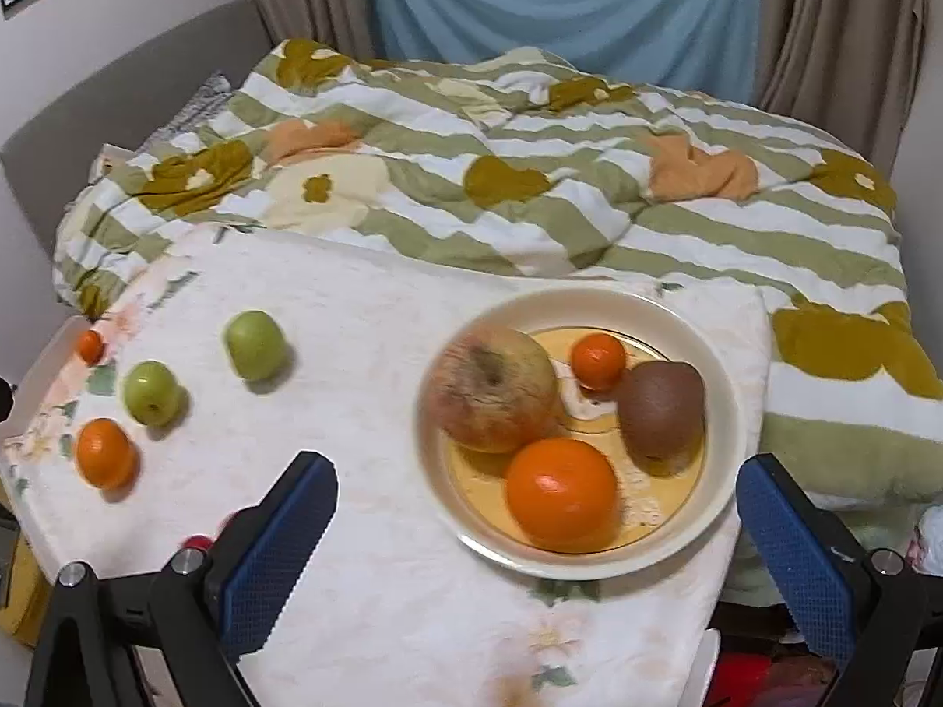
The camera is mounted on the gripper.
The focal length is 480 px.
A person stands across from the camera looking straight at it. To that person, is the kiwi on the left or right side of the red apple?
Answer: Left
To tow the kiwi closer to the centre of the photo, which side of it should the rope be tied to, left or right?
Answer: Left
